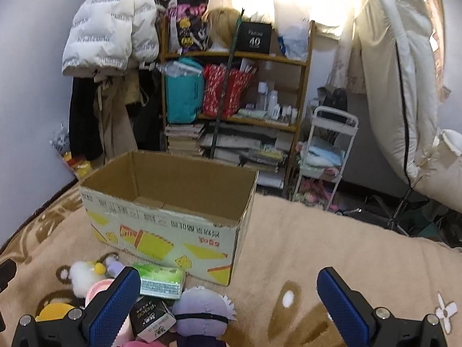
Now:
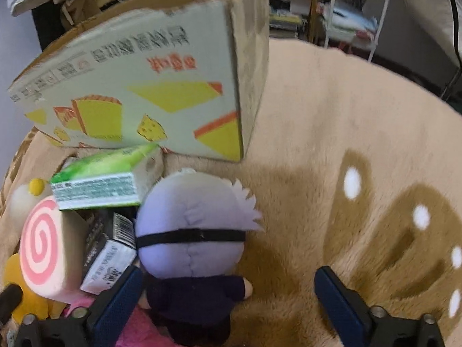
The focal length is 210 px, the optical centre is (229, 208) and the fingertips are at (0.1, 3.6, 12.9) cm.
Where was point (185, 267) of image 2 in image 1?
[201, 329]
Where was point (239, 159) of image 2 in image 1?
[227, 284]
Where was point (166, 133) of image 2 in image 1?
[192, 266]
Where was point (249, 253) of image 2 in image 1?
[228, 331]
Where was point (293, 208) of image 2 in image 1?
[253, 310]
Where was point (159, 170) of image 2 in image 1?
[183, 283]
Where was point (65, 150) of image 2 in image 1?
[106, 246]
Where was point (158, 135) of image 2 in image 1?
[186, 265]
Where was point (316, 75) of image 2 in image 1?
[277, 232]
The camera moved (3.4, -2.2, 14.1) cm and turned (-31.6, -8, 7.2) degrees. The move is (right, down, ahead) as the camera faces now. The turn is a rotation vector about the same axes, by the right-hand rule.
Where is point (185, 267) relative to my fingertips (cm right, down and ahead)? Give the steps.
Match in image 1: (201, 329)
Lens distortion: too large to triangulate
Depth by eye: about 10.5 cm
Right of the camera: about -2.3 cm
Down from the camera: about 3.1 cm
From the fingertips = (right, down, depth) - fingertips = (-2.3, 3.1, 10.5) - (0.1, 3.6, 12.9) = (-2.4, -0.5, -2.4) cm
Would closing now pinch that exact spot? maybe
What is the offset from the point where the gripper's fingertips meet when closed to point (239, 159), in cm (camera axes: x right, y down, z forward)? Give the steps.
Match in image 1: (227, 284)
Lens distortion: small
With the camera's turn undone = (227, 284) rotated by (31.6, 8, -7.2) degrees = (259, 163)
Parallax in x = 259 - 239 = 20 px
Pixels from centre = 259 - 229 = 30 px
Depth = (focal length * move right - pixels from centre * move ahead) / parallax = (210 * 3.4 - 30 * 14.1) / 20 = (714 - 423) / 20 = 291 / 20 = 14.6 cm
Right of the camera = (x - centre x) * depth / focal length = (239 - 229) * 14.6 / 210 = 0.7 cm
Down from the camera = (y - centre y) * depth / focal length = (159 - 208) * 14.6 / 210 = -3.4 cm
From the fingertips = (right, down, depth) - fingertips = (0.7, -3.4, 14.6) - (0.1, 3.6, 12.9) = (0.6, -7.0, 1.7) cm
Would closing now pinch that exact spot? no
